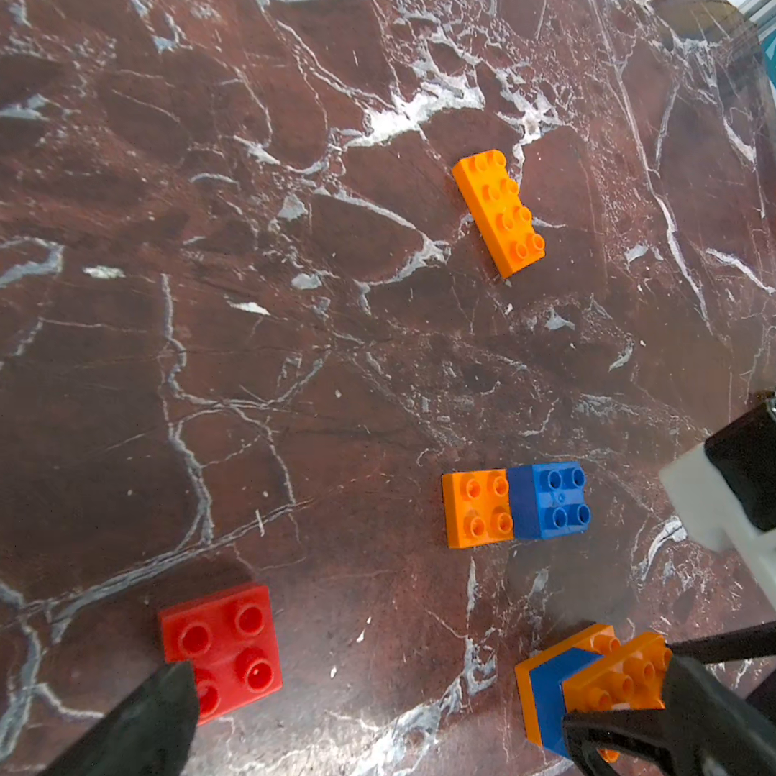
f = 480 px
how far to the red brick at (x=225, y=649) from the fingertips
Roughly is fine. Write numbers in words. three inches
